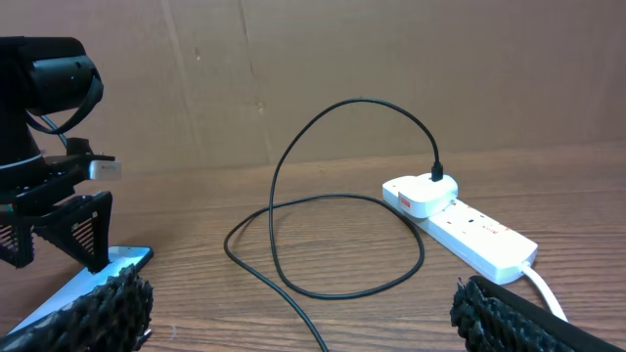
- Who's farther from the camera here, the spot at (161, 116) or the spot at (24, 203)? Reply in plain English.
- In this photo, of the spot at (161, 116) and the spot at (24, 203), the more distant one is the spot at (161, 116).
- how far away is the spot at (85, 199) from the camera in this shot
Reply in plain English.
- The depth of the spot at (85, 199) is 29.8 centimeters.
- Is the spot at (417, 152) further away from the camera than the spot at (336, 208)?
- yes
